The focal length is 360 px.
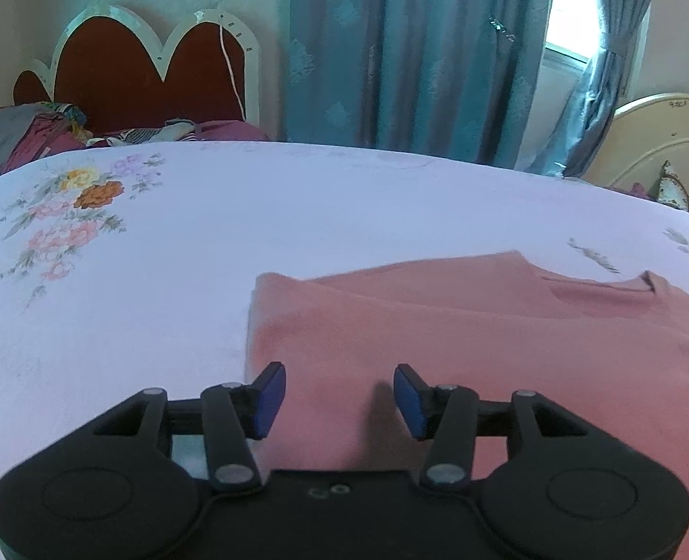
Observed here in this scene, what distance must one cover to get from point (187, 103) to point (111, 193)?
1.04m

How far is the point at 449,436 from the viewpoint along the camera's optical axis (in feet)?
0.25

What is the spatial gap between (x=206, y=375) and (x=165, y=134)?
3.806ft

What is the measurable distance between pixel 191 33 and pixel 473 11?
961mm

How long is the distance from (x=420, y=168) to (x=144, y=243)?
30.2cm

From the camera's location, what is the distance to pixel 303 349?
184 mm

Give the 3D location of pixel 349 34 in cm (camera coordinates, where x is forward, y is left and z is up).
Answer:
(93.9, -1.5, 77.1)

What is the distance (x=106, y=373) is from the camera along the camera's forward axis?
16.4 centimetres

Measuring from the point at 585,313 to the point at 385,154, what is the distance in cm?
29.5

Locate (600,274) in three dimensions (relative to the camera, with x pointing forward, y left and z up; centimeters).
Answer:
(27.7, -24.3, 0.6)

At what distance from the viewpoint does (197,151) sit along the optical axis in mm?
399

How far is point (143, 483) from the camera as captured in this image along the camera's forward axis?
0.167 ft

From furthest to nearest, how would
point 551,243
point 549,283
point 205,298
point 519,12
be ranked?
1. point 519,12
2. point 551,243
3. point 549,283
4. point 205,298

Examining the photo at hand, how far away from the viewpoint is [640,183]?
1.13 meters

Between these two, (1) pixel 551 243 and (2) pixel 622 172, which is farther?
(2) pixel 622 172

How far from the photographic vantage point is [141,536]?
39 mm

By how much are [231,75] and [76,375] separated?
1.22m

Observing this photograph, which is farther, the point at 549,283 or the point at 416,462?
the point at 549,283

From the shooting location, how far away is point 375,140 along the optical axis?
3.899 feet

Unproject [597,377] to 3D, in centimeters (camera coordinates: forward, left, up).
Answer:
(17.4, -15.5, -5.9)

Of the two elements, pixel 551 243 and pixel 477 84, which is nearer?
pixel 551 243

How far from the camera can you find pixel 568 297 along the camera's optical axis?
239mm

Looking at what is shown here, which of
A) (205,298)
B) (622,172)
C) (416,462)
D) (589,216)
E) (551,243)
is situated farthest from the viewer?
(622,172)
